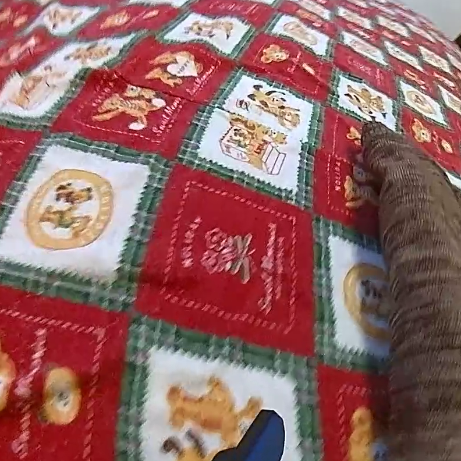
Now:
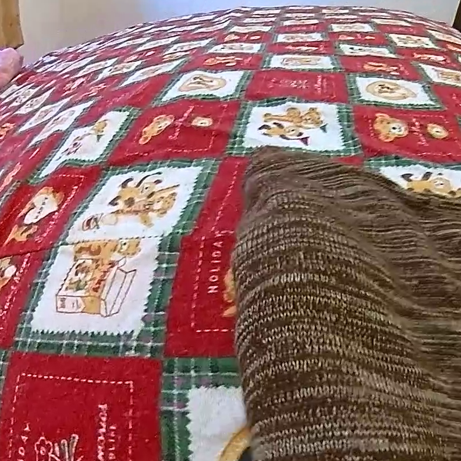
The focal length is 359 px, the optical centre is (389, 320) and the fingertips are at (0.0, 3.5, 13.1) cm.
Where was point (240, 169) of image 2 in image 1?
[340, 120]
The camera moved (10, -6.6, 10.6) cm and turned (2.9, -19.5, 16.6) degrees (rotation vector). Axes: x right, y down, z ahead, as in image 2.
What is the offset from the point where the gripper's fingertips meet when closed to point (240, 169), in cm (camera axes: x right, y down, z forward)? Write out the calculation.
In image 1: (340, 120)
Lens distortion: significant, but it mostly cancels in the depth
With the camera's turn undone = (340, 120) rotated by (-2.9, 19.5, -16.6) degrees = (410, 150)
Parallax in x = 410 − 240 = 170 px
Pixels from centre = 410 − 389 = 21 px
Depth = (focal length × move right − pixels from centre × move ahead) / parallax = (359 × 10 − 21 × 10.6) / 170 = (3590 − 222.6) / 170 = 3367.4 / 170 = 19.8 cm
Right of the camera ≈ -9.4 cm
Down from the camera ≈ -9.6 cm
Offset = (right, down, depth) − fingertips = (-9.4, -9.6, 19.8) − (0.0, 3.5, 13.1) = (-9.4, -13.1, 6.7) cm
Would the fingertips close on that exact spot? no
